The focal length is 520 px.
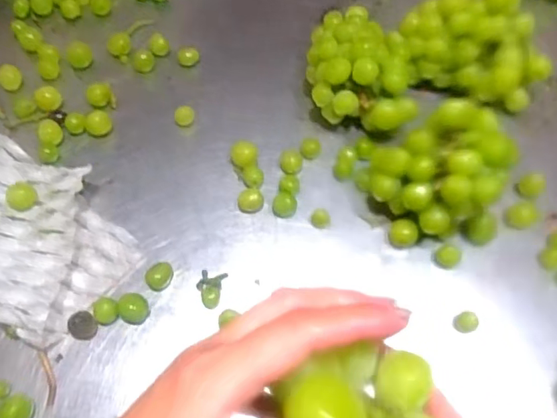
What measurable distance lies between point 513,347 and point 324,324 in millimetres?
380

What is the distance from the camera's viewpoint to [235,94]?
61.9 cm

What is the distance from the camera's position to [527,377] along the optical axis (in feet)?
1.587

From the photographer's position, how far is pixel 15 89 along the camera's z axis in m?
0.607

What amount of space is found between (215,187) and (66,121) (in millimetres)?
183

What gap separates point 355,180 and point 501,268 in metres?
0.171

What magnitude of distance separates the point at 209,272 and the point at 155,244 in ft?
0.211

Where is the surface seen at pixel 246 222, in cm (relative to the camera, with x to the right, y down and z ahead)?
(-3.4, 1.4, 54.0)

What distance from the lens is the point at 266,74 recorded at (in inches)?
25.13

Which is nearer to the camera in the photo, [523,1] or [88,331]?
[88,331]

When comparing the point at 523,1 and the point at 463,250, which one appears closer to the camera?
the point at 463,250

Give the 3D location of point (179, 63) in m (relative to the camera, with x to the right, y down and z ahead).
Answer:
(-0.119, -0.174, 0.627)

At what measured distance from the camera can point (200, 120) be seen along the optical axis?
598 millimetres

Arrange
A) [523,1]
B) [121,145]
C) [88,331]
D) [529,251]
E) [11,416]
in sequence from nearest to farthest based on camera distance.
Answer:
1. [11,416]
2. [88,331]
3. [529,251]
4. [121,145]
5. [523,1]

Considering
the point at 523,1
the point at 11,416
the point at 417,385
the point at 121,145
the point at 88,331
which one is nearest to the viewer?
the point at 417,385

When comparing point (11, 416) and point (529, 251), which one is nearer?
point (11, 416)

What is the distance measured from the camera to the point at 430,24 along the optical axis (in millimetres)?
578

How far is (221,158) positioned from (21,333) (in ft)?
0.868

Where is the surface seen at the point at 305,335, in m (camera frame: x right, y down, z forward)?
(0.010, 0.046, 0.188)

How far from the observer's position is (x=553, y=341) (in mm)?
496

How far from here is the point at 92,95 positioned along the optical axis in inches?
22.97

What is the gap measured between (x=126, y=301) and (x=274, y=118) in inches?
10.57

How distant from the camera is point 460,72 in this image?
0.601 metres
